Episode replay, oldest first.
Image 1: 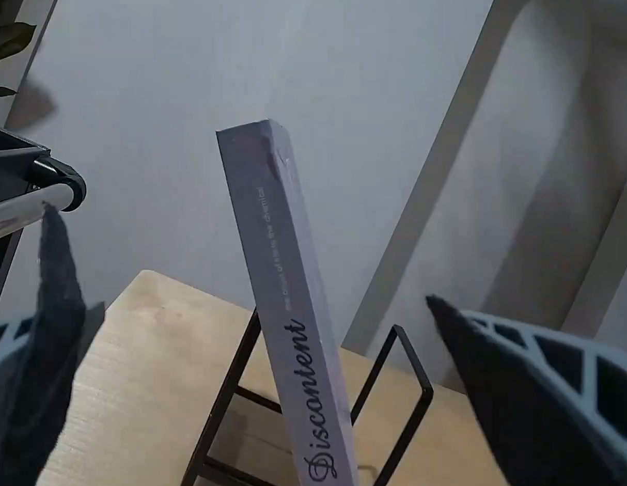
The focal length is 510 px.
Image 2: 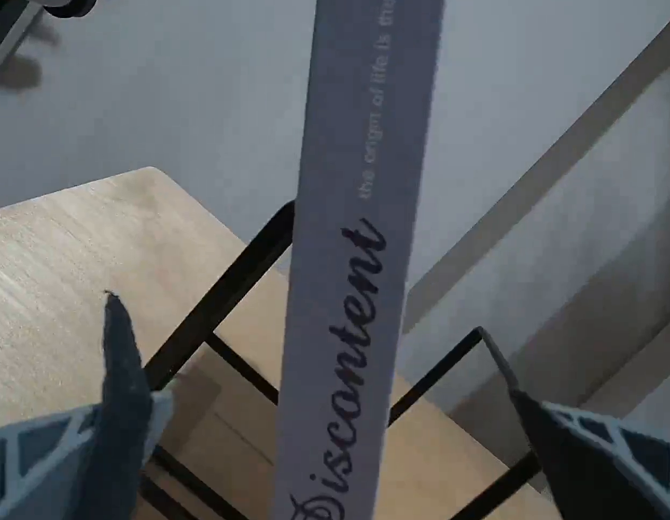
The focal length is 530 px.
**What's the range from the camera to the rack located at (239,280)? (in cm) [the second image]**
16.2

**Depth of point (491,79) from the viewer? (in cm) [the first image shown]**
167.2

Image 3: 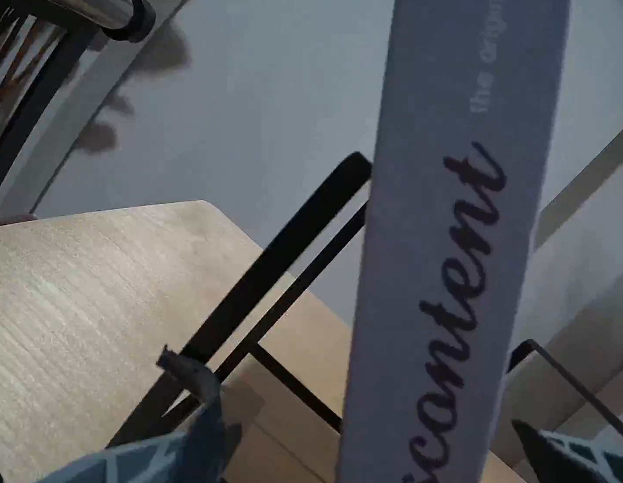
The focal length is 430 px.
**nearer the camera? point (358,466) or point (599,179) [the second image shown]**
point (358,466)

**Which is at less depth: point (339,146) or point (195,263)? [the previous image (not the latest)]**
point (339,146)

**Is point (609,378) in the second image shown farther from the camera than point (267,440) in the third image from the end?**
yes

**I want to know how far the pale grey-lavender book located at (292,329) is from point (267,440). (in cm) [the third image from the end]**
21.0

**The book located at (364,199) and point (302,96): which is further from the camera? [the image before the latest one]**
point (302,96)

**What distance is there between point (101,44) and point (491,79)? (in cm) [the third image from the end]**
132.2

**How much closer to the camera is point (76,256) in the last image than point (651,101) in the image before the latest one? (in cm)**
122.8

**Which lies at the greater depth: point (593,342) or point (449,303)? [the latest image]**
point (593,342)

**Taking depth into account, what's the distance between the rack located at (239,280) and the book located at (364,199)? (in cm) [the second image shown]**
5.7

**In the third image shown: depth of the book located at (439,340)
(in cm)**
7.4

